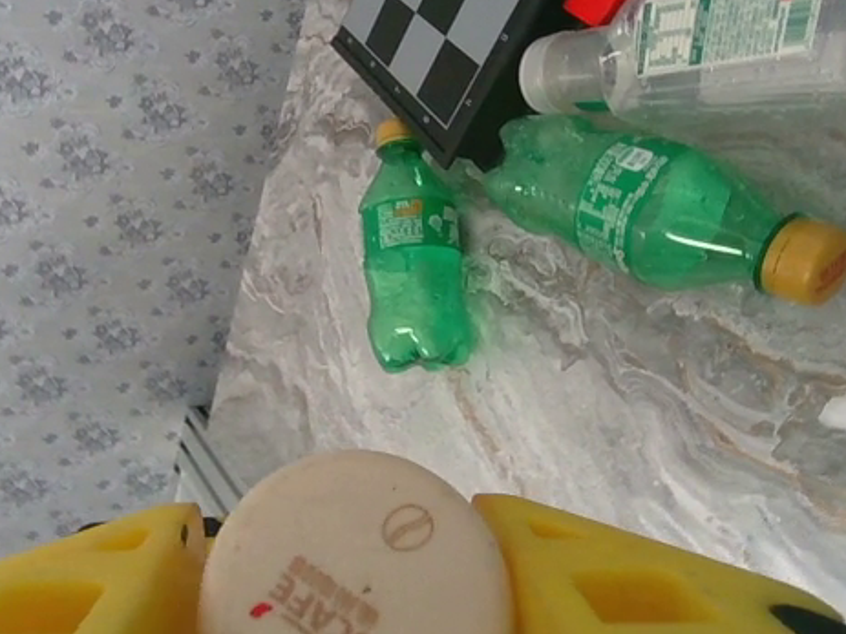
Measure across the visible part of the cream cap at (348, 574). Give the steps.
Actual span ≈ 3.1 cm
Edge pixels: (203, 574), (505, 574)
Span in pixels = 505 - 203 = 302 px
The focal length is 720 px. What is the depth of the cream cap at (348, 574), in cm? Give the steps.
Distance from the camera = focal length × actual span / span in pixels = 720 × 3.1 / 302 = 7.4 cm
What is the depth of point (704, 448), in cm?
31.2
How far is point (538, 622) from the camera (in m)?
0.065
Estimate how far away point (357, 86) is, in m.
0.577
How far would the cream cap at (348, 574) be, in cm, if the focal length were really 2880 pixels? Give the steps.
Distance from the camera = focal length × actual span / span in pixels = 2880 × 3.1 / 302 = 29.6 cm
